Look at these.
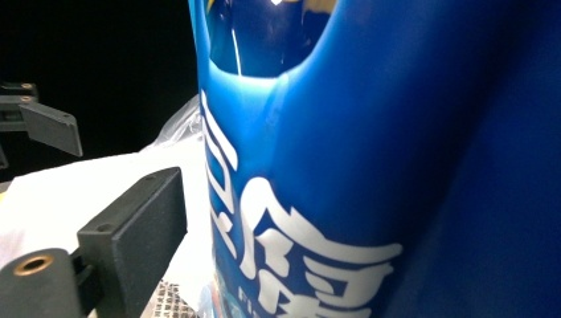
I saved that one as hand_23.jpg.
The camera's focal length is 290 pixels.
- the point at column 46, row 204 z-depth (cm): 26.4
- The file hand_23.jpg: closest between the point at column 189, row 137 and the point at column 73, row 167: point at column 189, row 137
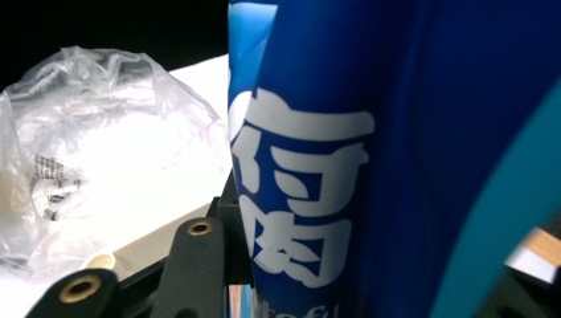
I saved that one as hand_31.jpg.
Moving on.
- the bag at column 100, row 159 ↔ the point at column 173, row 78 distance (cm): 13.5
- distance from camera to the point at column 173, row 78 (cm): 35.0
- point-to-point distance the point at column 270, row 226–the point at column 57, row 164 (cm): 38.0
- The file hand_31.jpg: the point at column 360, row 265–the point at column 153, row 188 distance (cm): 23.7
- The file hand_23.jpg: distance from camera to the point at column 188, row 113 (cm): 22.0
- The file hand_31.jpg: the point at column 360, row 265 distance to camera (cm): 6.9
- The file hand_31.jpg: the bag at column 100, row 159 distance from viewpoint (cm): 35.1
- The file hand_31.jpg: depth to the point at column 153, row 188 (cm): 26.3
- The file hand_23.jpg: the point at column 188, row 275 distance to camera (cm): 19.8
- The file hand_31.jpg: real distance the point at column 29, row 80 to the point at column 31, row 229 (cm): 22.3
